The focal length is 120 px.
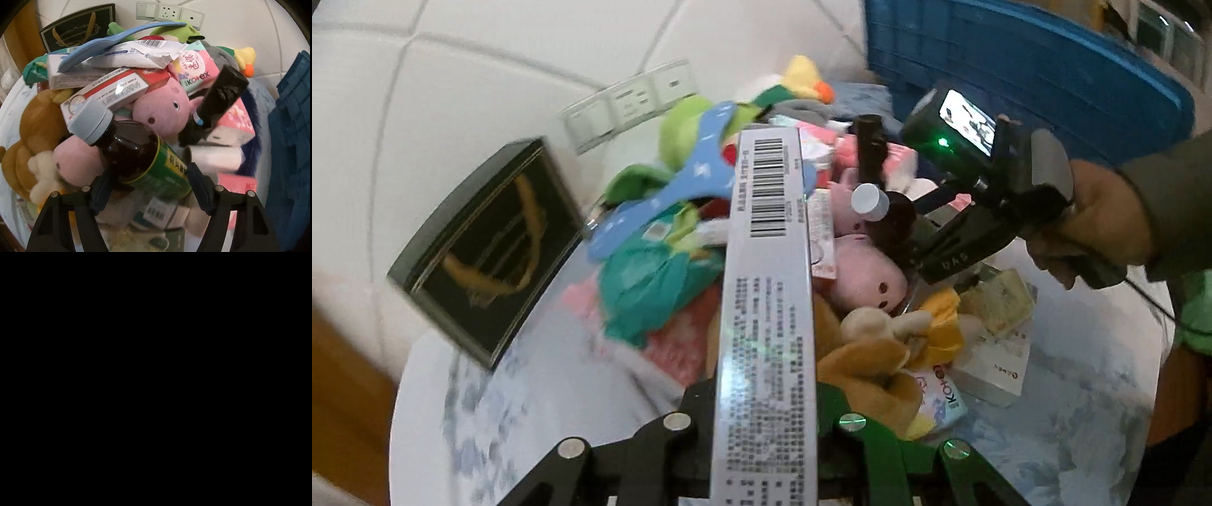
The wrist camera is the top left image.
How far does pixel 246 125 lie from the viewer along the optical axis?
155 millimetres

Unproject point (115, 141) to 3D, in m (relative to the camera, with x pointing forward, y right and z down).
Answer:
(0.078, -0.025, 0.006)

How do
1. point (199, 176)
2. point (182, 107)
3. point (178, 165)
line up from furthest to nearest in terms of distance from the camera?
point (182, 107), point (178, 165), point (199, 176)

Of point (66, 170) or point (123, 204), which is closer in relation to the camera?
point (66, 170)

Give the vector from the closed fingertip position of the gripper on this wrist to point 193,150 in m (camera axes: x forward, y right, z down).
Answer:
(0.035, 0.058, -0.011)

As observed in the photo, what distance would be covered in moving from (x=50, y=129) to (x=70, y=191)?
0.242ft

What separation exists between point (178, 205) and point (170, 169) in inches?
2.34

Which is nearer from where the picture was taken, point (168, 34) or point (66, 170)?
point (66, 170)

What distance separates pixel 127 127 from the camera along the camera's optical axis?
0.086 m

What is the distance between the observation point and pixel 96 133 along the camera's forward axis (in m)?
0.066

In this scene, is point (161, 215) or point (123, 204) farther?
point (123, 204)

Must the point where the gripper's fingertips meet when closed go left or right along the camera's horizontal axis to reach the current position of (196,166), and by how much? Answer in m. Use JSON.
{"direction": "right", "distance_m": 0.038}

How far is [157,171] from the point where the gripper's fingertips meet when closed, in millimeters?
42

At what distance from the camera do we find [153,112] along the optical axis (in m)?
0.135

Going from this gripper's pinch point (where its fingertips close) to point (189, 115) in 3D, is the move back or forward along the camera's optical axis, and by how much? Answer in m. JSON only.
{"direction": "forward", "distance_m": 0.041}

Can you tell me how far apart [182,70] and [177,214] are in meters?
0.210

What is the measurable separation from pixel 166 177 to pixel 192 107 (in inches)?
4.60

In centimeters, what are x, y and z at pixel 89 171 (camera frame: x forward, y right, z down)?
(9.5, -5.8, 3.6)

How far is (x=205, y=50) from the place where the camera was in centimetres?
15.6

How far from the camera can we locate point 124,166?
3.30 inches

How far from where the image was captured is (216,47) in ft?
0.637

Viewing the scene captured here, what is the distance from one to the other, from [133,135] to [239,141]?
0.194m

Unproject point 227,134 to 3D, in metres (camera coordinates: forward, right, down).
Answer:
(0.166, 0.119, 0.004)

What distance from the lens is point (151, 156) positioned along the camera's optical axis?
84 millimetres

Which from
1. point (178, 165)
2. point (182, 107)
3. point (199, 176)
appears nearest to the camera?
point (199, 176)

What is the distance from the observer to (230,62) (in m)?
0.185

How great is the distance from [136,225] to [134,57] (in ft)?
0.672
